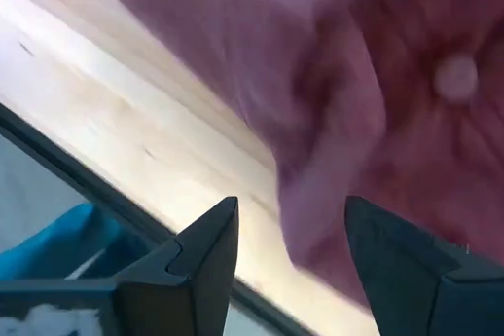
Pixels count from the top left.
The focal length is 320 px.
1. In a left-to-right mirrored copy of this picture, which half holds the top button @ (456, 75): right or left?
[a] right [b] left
b
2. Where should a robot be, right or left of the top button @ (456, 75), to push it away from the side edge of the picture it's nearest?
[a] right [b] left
a
